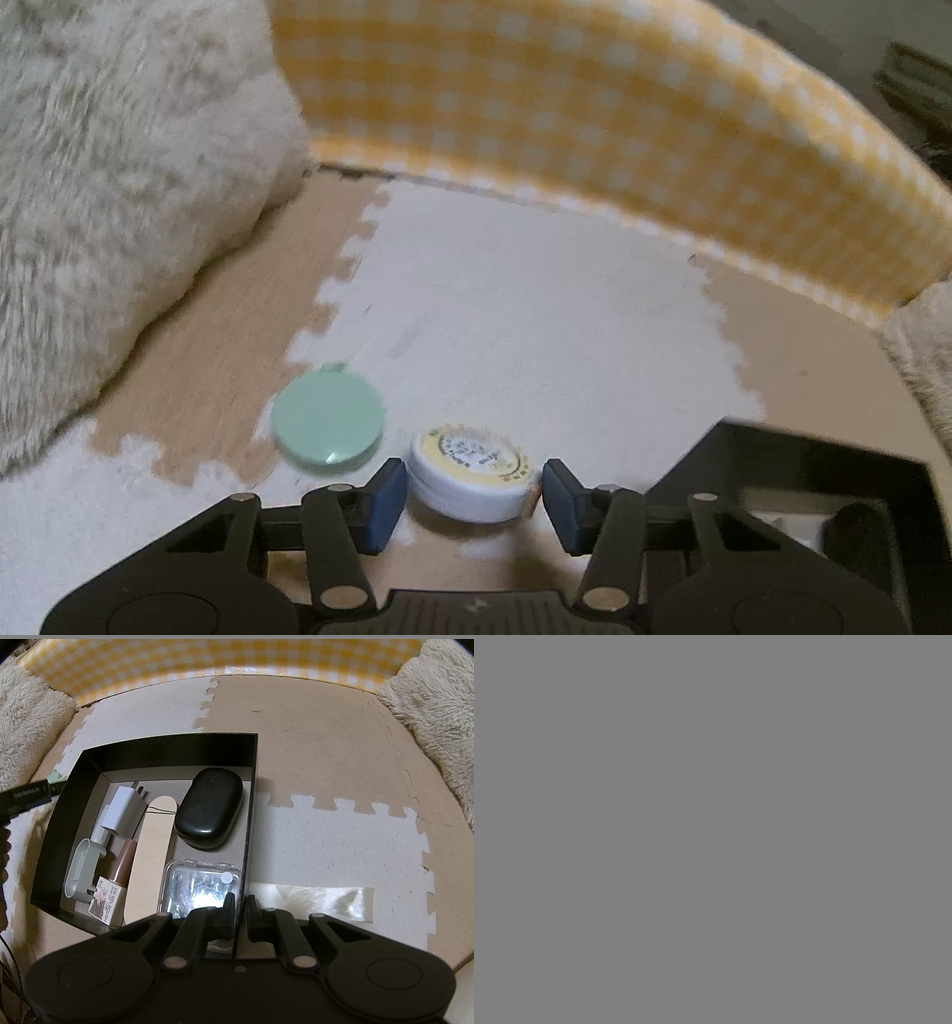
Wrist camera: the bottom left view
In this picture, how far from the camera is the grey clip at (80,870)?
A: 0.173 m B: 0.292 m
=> A
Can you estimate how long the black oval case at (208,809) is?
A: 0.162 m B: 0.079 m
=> B
